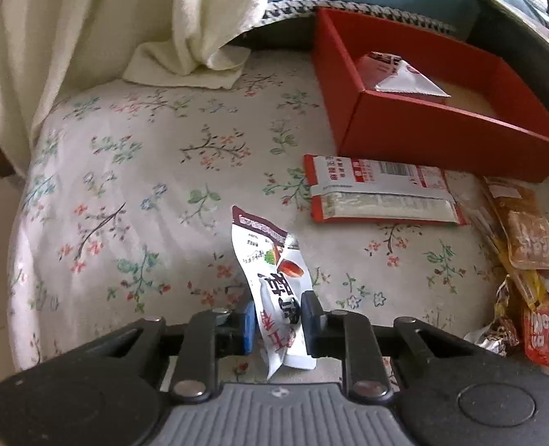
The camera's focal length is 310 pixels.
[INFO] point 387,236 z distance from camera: 22 centimeters
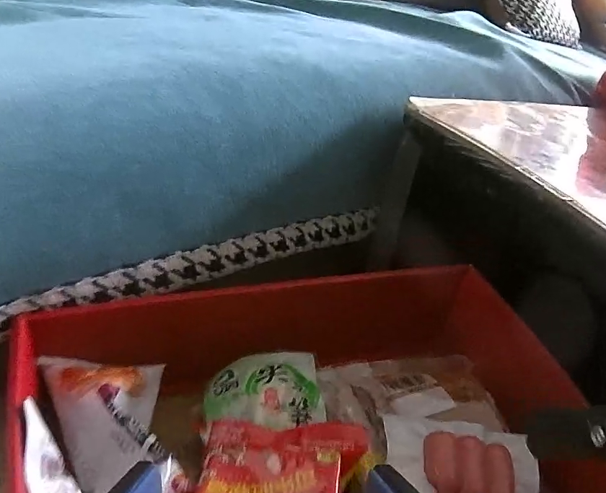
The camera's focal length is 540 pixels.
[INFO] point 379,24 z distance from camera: 65 centimeters
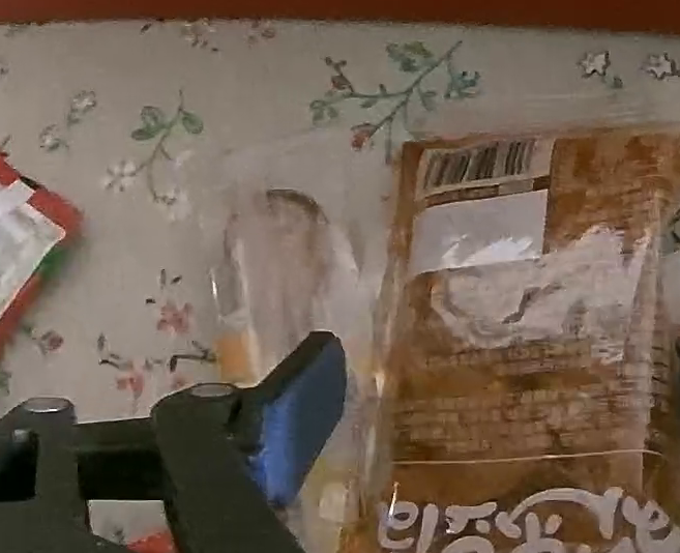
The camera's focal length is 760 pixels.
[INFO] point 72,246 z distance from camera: 21 centimeters
